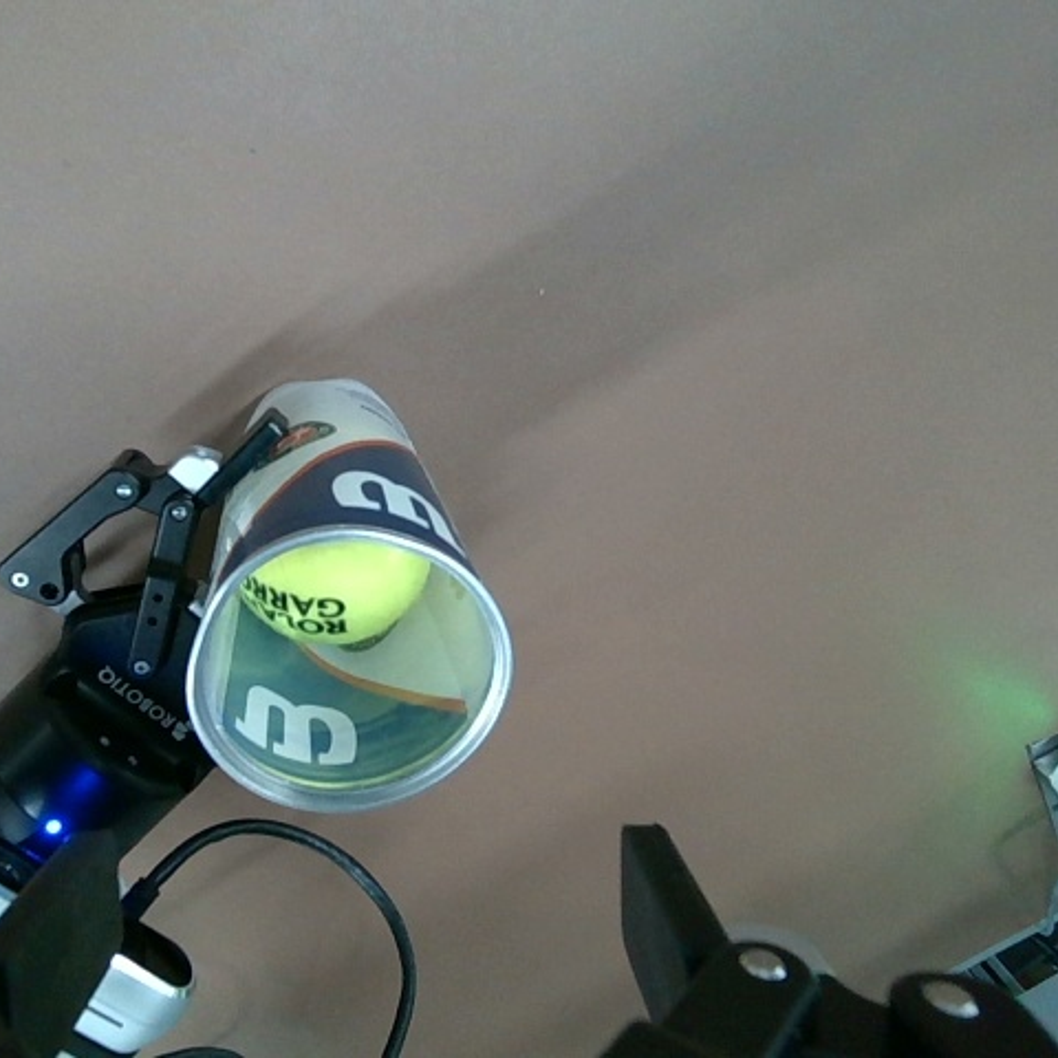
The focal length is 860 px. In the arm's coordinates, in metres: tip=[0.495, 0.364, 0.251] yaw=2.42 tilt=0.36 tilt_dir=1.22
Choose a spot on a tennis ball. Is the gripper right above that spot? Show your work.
Tennis ball: at (344, 594)
Spot straight below the gripper: (342, 598)
Offset right in the picture ≈ 0.002 m
Offset up in the picture ≈ 0.001 m
Picture right, in the arm's axes = (cos(yaw), sin(yaw)) = (cos(2.42), sin(2.42)) = (-0.751, 0.661)
Picture up, in the arm's axes = (-sin(yaw), cos(yaw)) = (-0.661, -0.751)
Move = offset right · picture right + offset up · picture up = 0.002 · (-0.751, 0.661) + 0.001 · (-0.661, -0.751) = (-0.002, 0.001) m
Target = tip + move = (0.495, 0.364) + (-0.002, 0.001) = (0.493, 0.365) m
Length of the move = √((-0.002)² + 0.001²) = 0.002 m
Lined up (within 0.02 m)? 0.002 < 0.02, so yes
